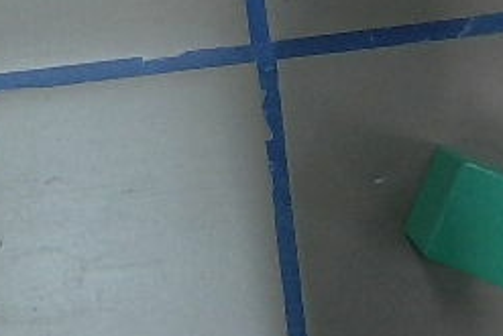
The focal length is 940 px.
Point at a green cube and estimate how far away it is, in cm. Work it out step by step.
Pixel: (481, 220)
Endpoints: (460, 269), (500, 173)
Apparent size = √((500 − 460)² + (269 − 173)²) = 104 px
Real size ≈ 5.0 cm
Depth = focal length × real size / apparent size = 940 × 5.0 / 104 = 45.2 cm
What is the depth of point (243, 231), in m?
0.496
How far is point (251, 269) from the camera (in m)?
0.498
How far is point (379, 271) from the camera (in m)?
0.494
